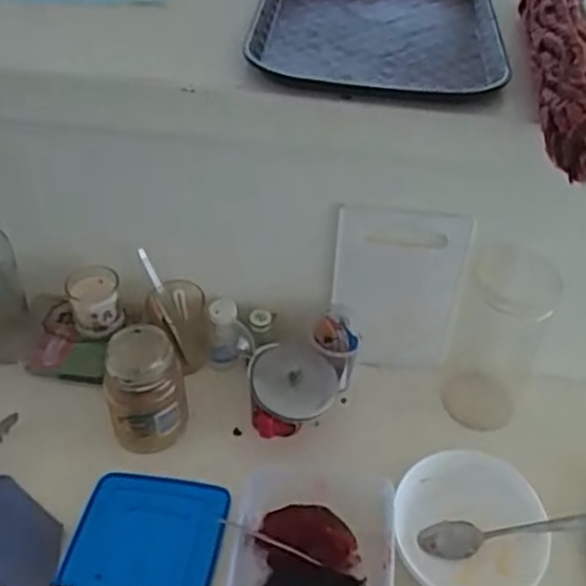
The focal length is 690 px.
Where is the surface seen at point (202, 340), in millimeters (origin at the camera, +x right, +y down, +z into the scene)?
(-103, 53, 810)

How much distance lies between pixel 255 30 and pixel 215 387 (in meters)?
0.41

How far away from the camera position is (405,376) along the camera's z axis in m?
0.81

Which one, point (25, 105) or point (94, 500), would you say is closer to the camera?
point (25, 105)

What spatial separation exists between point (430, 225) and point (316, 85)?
19.5 cm

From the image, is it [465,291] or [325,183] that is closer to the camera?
[325,183]

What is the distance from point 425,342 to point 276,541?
274 millimetres

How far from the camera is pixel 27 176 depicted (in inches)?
27.45

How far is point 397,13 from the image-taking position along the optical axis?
72.7 centimetres

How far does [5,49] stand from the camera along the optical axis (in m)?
0.81

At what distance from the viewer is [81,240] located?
75.5 centimetres

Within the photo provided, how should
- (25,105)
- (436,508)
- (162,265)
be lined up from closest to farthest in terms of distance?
(25,105) → (436,508) → (162,265)

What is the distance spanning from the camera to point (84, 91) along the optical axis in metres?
0.60

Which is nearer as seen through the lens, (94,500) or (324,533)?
(324,533)

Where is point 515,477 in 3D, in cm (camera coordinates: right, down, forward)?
(22.1, 18.2, 68.3)

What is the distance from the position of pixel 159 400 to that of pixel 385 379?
266 millimetres

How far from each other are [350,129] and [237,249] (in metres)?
0.21

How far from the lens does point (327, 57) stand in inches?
24.91

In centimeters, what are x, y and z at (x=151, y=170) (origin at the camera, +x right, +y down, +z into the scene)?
(-13.9, -12.1, 68.0)

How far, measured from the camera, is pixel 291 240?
0.73m

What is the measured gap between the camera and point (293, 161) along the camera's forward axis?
2.129ft

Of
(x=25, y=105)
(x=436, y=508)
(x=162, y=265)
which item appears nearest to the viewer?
(x=25, y=105)

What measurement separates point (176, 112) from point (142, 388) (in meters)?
0.27
